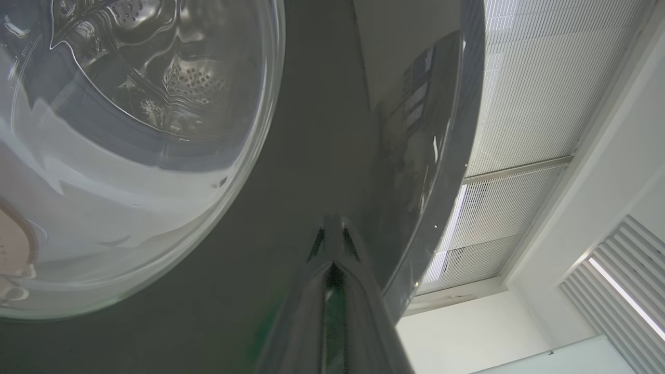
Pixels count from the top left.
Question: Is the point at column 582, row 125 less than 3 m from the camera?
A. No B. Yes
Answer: B.

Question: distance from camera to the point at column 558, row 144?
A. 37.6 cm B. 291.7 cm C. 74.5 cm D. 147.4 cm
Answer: D.

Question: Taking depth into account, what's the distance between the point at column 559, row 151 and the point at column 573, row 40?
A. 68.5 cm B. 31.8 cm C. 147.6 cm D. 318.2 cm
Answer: A.

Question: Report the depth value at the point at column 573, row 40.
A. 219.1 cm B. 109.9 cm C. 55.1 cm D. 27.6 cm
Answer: B.

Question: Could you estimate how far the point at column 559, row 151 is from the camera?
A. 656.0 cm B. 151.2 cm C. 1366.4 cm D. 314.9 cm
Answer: B.

